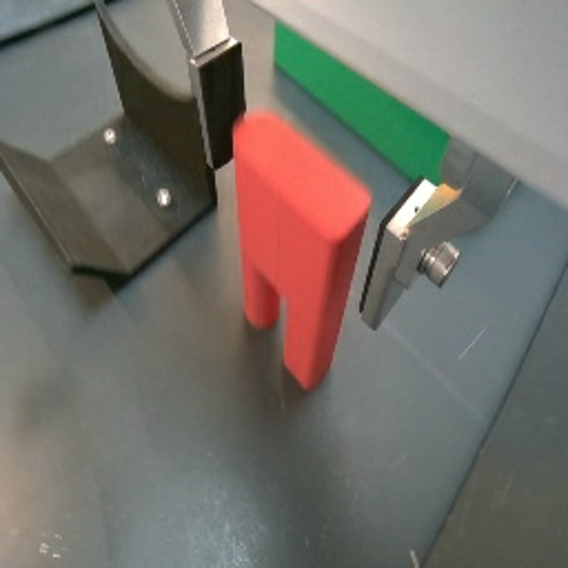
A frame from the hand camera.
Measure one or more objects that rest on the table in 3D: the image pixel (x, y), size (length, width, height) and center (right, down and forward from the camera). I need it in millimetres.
red plastic block: [302, 216], [63, 25, 101], [2, -4, 176] mm

